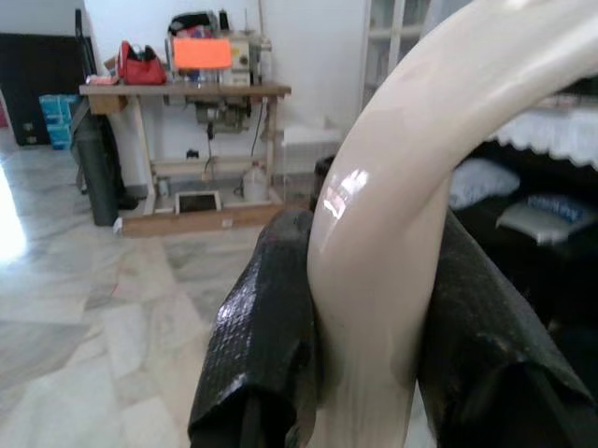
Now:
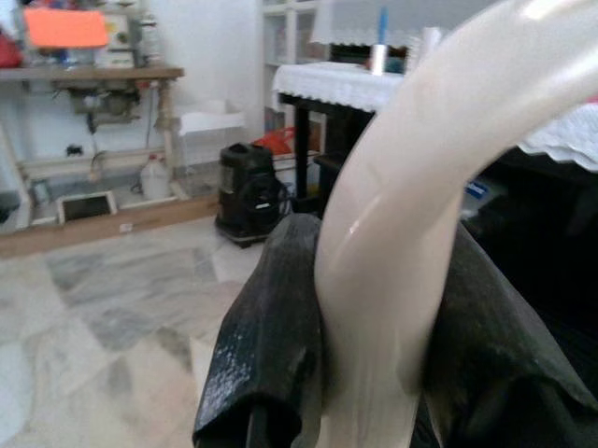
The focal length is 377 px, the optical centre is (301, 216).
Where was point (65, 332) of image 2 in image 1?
[173, 301]
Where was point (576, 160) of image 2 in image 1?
out of view
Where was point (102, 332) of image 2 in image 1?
[201, 307]
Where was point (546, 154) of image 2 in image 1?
out of view
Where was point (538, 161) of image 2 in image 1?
out of view
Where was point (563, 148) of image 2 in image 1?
out of view
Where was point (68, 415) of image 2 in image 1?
[171, 365]
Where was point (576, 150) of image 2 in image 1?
out of view
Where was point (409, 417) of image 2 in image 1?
on the gripper
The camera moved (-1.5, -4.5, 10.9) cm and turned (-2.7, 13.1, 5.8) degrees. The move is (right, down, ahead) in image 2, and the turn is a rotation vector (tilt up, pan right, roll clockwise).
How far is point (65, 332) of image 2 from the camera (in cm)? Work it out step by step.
In image 1: (173, 301)
Lens distortion: small
Corrected for the turn = (173, 301) rotated by (2.7, -13.1, -5.8) degrees = (79, 309)
Shift in y = 309 - 332 = -23 px
Pixels from centre = 309 - 216 = 93 px
Depth = (focal length · move down - pixels from centre · move ahead) / shift = (377 · (-4.5) - 93 · 10.9) / (-23) = (-1696.5 - 1013.7) / (-23) = -2710.2 / (-23) = 117.8 cm
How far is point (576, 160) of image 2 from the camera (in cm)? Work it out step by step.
In image 1: out of view, so can't triangulate
Depth by eye ≈ 80.7 cm
